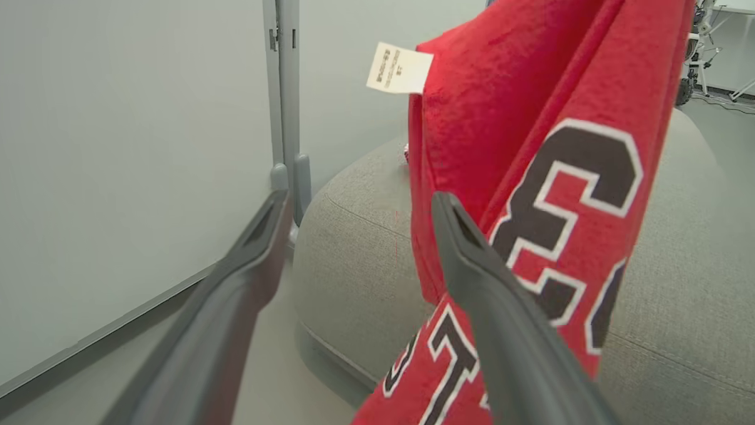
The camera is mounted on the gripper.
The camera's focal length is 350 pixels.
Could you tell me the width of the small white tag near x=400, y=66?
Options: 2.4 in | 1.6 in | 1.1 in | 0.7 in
1.1 in
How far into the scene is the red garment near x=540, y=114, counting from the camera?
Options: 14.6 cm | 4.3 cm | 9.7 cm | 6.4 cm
14.6 cm
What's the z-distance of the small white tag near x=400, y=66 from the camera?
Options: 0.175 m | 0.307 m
0.175 m
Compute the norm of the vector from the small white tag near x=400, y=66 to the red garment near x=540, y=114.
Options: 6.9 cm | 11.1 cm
6.9 cm
